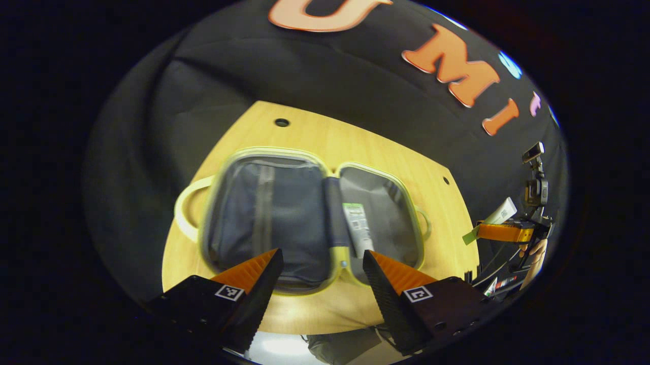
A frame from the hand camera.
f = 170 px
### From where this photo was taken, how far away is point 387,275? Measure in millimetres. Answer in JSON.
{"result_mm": 90}

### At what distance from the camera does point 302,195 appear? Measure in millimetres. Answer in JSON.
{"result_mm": 292}

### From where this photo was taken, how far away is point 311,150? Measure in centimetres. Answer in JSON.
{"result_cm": 47}

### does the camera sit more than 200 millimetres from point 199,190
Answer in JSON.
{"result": true}

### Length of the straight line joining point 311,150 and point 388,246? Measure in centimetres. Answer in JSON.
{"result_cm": 36}

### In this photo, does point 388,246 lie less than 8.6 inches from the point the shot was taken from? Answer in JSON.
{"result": false}

